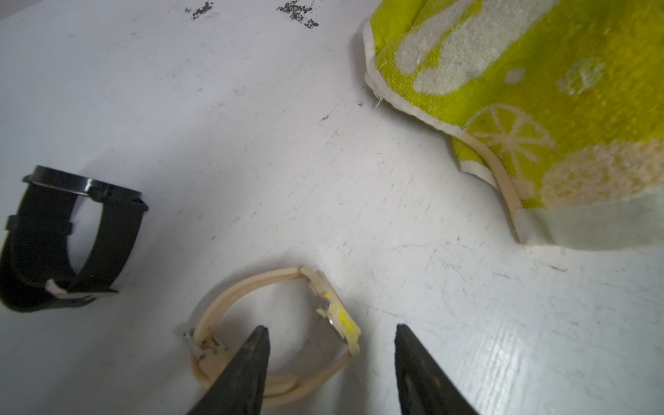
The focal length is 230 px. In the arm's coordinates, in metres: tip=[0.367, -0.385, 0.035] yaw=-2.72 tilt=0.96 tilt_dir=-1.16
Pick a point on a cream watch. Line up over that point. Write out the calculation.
Cream watch: at (332, 312)
Where the gripper would land: (330, 334)
Offset right in the picture ~ 0.001 m
Offset up in the picture ~ 0.006 m
Picture right, in the arm's axes = (cos(yaw), sin(yaw)) = (cos(-2.72), sin(-2.72)) = (-0.912, -0.409)
Picture up, in the arm's axes = (-sin(yaw), cos(yaw)) = (0.409, -0.912)
Move = offset right * picture right + offset up * picture up = 0.001 * (-0.912, -0.409) + 0.006 * (0.409, -0.912) = (0.002, -0.006) m
Target = tip + move = (0.367, -0.385) + (0.002, -0.006) = (0.369, -0.391) m
Distance to move = sqrt(0.002**2 + (-0.006)**2) = 0.006 m
Lined up to begin with (within 0.02 m)? 0.006 < 0.02, so yes
